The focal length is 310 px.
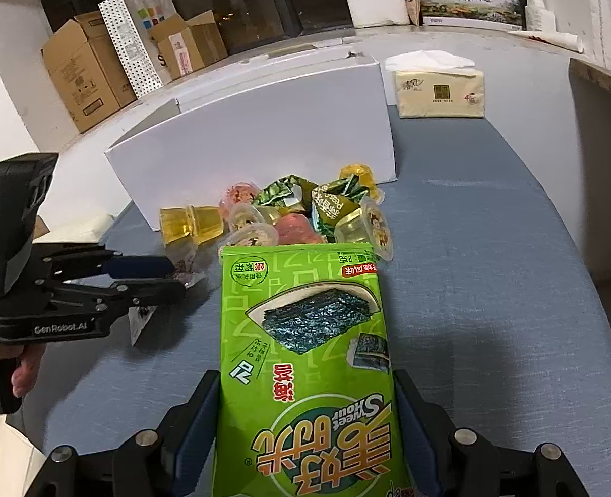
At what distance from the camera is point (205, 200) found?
315 millimetres

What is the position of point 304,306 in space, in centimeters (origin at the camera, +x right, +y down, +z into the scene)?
(-0.1, 2.4, 12.8)

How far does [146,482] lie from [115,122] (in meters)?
0.802

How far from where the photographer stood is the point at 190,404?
87mm

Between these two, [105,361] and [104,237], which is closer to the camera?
[105,361]

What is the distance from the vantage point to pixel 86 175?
72.8cm

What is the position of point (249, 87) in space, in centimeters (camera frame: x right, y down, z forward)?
(-8.0, -24.3, 41.3)

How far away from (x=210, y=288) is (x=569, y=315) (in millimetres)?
273

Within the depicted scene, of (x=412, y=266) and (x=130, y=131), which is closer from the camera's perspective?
(x=412, y=266)

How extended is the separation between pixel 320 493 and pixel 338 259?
0.099m

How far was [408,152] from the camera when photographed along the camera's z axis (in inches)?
13.26

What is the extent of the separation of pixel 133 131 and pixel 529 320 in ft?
1.427

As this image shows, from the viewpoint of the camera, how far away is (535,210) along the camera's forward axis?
0.224 metres

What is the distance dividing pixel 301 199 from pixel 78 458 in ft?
0.779

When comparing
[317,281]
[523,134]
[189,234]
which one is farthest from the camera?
[523,134]

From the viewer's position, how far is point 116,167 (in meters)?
0.283

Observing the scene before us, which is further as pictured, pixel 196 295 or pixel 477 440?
pixel 196 295

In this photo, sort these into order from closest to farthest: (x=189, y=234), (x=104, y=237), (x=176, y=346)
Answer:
(x=176, y=346)
(x=189, y=234)
(x=104, y=237)

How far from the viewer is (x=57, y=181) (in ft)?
2.447

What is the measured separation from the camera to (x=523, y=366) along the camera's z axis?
0.136 m

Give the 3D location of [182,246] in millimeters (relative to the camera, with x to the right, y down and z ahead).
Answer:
(-126, -5, 302)

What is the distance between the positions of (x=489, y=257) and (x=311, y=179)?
0.576 feet

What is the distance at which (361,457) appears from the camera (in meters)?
0.086
